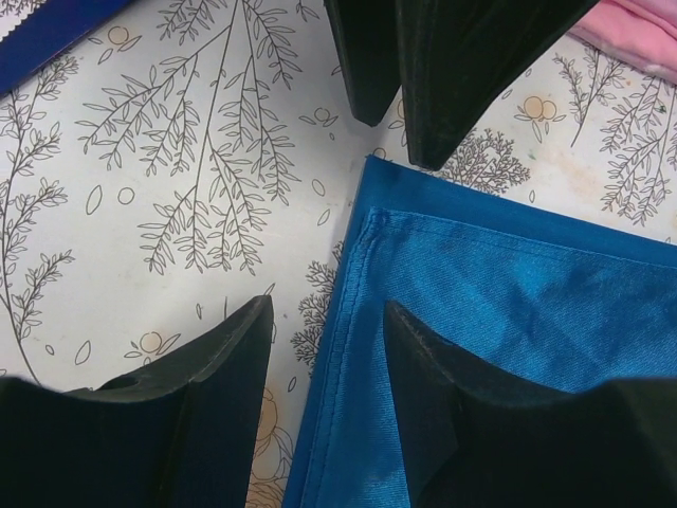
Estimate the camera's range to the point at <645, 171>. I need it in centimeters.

roughly 19.5 centimeters

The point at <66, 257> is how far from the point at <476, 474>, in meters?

roughly 0.151 meters

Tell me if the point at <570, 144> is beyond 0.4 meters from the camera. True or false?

false

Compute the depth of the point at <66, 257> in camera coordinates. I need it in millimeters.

roughly 149 millimeters

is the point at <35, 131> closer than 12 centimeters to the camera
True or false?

false

